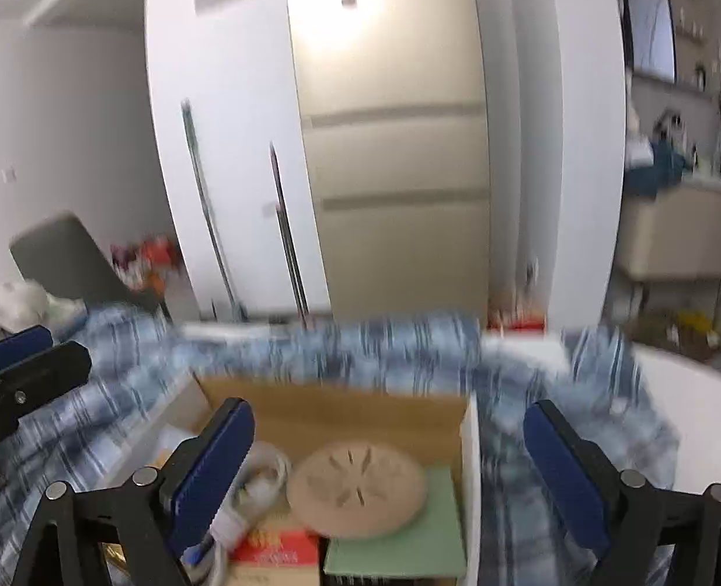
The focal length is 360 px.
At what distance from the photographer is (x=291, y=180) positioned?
1512mm

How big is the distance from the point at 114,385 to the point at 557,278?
127.3cm

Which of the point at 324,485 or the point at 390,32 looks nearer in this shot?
the point at 324,485

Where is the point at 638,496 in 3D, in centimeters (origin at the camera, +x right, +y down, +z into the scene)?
(6.0, 4.5, 5.1)

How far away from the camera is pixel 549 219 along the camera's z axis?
1.123 meters

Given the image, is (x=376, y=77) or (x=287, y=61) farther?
(x=287, y=61)

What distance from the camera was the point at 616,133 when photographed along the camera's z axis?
0.849 meters

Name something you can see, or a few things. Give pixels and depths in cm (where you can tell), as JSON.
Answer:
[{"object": "tan round disc", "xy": [356, 489], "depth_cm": 18.3}, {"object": "grey chair", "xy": [66, 257]}, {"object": "green book", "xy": [417, 543], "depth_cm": 15.8}, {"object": "open cardboard box", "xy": [328, 409], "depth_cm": 26.9}]

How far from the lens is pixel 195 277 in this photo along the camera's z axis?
1.835 m

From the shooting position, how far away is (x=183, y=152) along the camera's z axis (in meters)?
1.506

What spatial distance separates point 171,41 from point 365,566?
6.458ft

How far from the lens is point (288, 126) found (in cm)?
140.0

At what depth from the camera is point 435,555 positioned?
0.151 metres

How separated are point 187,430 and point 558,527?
0.295 metres

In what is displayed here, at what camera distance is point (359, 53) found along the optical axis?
0.818 meters

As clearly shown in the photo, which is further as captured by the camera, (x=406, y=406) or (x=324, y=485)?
(x=406, y=406)

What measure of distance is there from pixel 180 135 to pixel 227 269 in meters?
0.739

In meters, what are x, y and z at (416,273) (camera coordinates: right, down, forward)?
(0.174, -0.060, 1.107)
